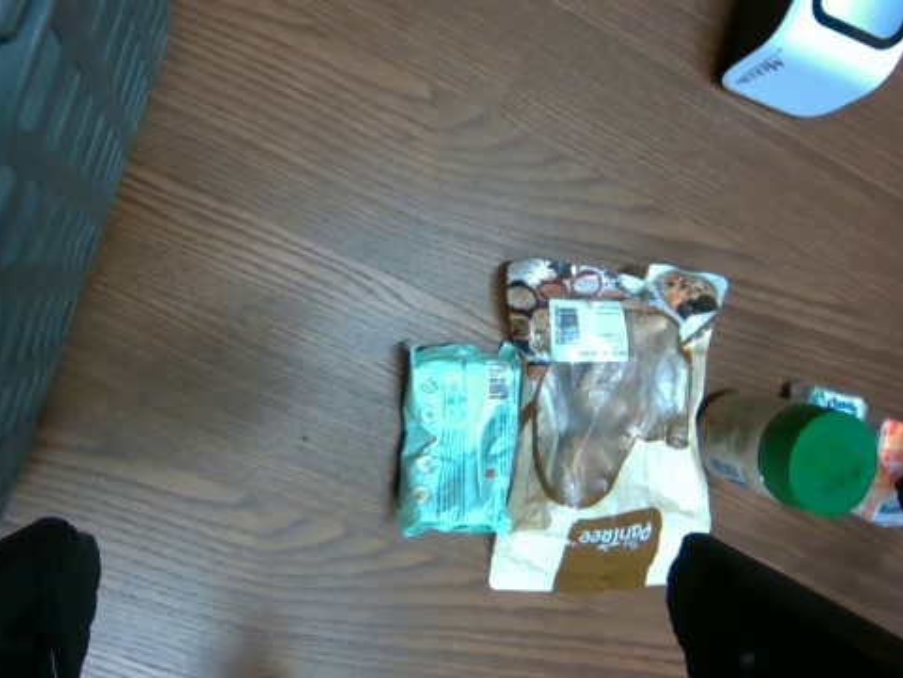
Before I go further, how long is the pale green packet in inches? 4.5 inches
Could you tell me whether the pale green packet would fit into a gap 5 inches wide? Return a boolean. True
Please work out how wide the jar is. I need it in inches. 2.4 inches
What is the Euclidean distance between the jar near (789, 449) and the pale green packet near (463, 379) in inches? 7.9 inches
